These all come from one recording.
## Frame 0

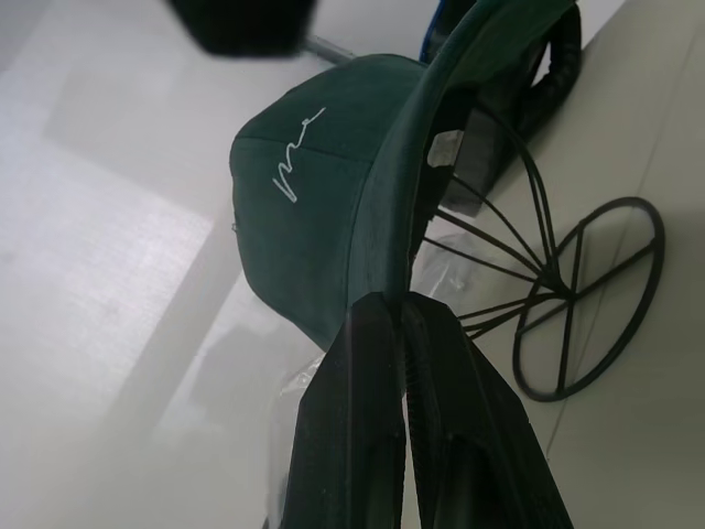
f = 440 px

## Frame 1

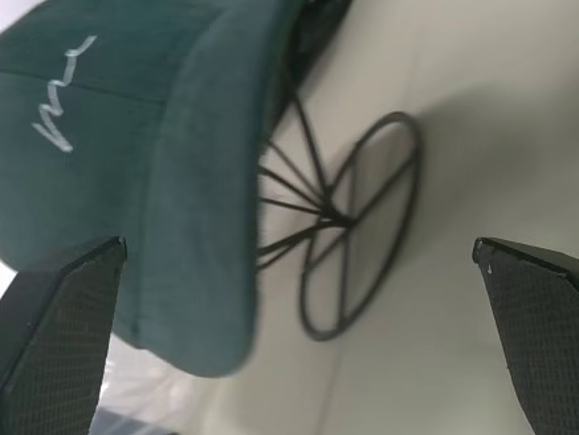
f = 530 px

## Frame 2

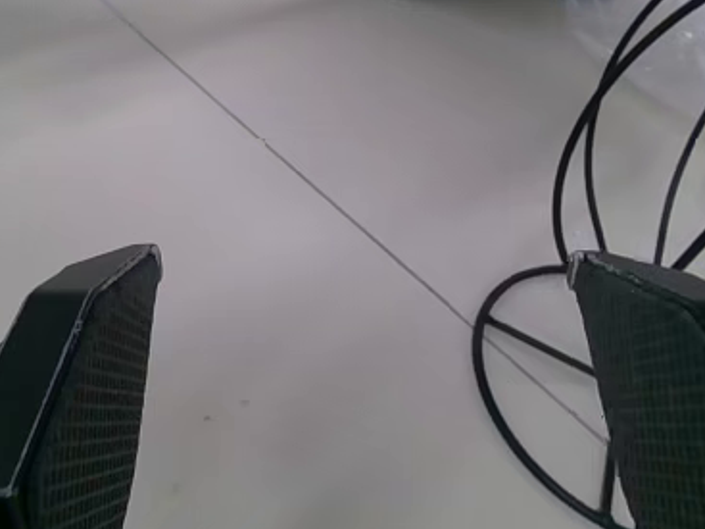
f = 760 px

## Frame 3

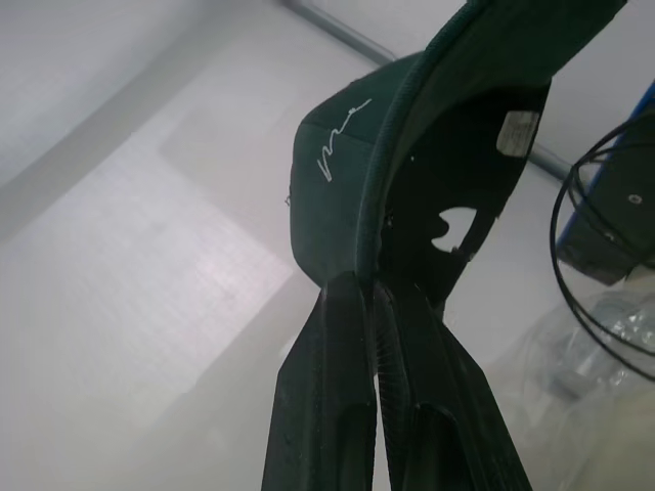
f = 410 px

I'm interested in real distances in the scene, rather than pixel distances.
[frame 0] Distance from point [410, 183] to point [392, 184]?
4 mm.
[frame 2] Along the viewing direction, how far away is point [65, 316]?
70 mm.
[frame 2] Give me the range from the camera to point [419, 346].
310 mm.
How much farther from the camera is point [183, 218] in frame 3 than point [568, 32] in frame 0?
242 mm.
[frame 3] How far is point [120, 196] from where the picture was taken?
747 mm.
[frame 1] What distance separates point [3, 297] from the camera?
68 mm.
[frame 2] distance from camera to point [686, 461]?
79 mm.
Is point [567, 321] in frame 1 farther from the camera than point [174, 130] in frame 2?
No.
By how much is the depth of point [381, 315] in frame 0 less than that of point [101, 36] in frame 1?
146 mm.
